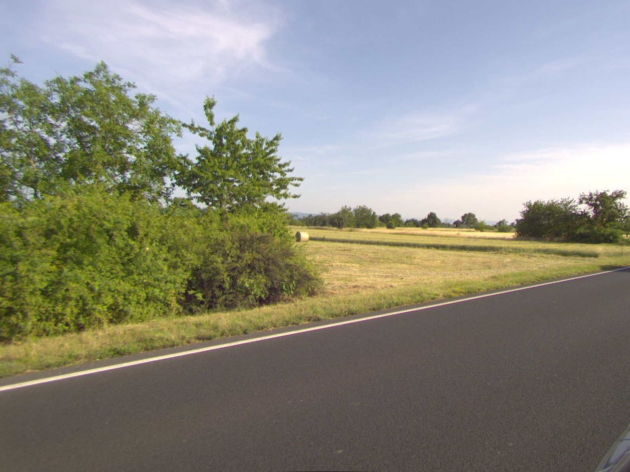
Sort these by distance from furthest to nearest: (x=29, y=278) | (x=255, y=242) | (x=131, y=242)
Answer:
(x=255, y=242), (x=131, y=242), (x=29, y=278)

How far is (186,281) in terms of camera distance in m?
8.46

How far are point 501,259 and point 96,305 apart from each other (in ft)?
92.2

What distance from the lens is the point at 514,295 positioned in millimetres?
9482

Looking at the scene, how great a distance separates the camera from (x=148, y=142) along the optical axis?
55.2 ft

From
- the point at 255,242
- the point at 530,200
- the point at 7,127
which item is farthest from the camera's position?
the point at 530,200

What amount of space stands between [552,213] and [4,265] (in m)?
77.4

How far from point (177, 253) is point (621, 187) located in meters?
69.7

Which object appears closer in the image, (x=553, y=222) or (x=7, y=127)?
(x=7, y=127)

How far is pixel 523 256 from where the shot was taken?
31879 mm

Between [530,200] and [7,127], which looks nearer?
[7,127]

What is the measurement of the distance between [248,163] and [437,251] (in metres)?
24.3

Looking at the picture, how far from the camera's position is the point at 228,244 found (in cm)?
902

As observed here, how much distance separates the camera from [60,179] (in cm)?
1422

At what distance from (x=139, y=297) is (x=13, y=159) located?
34.1 ft

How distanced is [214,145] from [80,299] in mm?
11023

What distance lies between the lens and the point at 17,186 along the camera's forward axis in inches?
597

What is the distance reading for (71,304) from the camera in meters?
6.48

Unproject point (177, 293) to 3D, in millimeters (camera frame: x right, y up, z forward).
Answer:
(-2826, -1141, 8159)

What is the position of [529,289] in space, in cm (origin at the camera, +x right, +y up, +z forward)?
(586, -140, 1048)

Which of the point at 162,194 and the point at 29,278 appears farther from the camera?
the point at 162,194

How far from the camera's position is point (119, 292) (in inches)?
280

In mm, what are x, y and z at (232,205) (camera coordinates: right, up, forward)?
(-3383, 1202, 16147)
